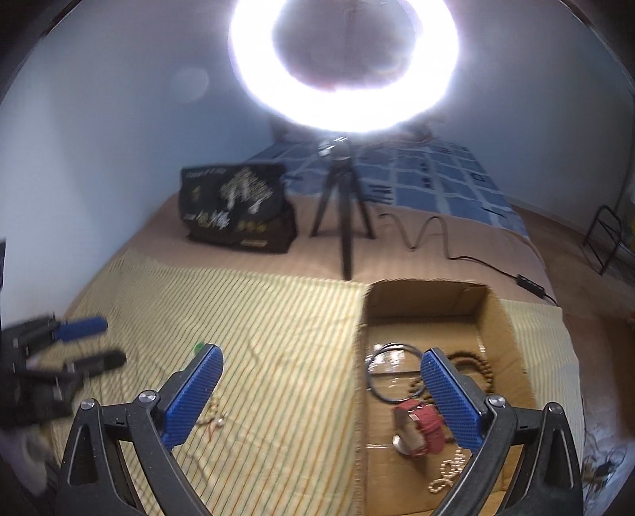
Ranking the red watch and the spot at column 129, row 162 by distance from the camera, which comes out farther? spot at column 129, row 162
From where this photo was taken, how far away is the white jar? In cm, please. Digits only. Not in frame.
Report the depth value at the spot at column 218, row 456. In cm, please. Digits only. 19
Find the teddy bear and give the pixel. No teddy bear in view.
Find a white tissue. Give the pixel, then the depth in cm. Not in this picture.
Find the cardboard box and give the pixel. column 359, row 381
